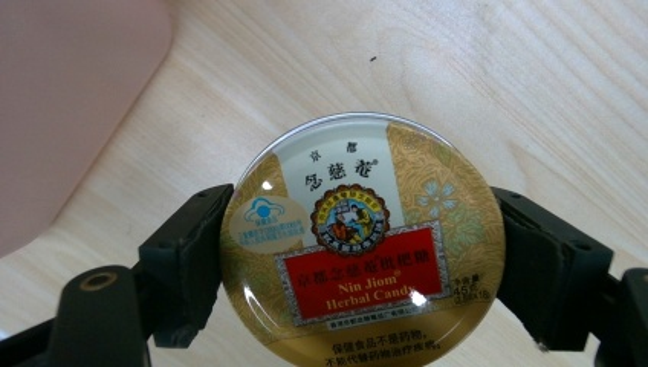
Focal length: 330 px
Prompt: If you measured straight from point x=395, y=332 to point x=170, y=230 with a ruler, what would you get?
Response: The segment joining point x=395, y=332 and point x=170, y=230 has a length of 0.054 m.

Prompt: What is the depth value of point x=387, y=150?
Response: The image puts point x=387, y=150 at a depth of 0.066 m.

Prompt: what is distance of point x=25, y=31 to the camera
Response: The depth at point x=25, y=31 is 0.081 m.

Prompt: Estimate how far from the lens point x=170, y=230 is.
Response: Point x=170, y=230 lies at roughly 0.069 m from the camera.

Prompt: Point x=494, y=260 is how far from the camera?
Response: Relative to the camera, point x=494, y=260 sits at a depth of 0.072 m.

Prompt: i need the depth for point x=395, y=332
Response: The depth at point x=395, y=332 is 0.075 m.

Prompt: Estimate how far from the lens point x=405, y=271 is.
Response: Measured from the camera, point x=405, y=271 is 0.072 m away.

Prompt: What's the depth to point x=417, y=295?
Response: Along the camera's viewing axis, point x=417, y=295 is 0.073 m out.

